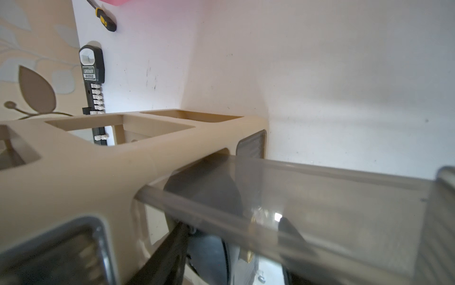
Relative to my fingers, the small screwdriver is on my left.
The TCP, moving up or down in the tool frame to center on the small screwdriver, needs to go 13.5 centimeters up.
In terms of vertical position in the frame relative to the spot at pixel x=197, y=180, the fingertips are further down.
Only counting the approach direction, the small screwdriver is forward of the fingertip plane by 27.2 centimeters.
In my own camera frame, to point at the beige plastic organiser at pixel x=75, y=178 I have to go up.
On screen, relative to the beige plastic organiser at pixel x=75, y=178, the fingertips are lower.
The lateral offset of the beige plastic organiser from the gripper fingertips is 5.3 centimeters to the left.
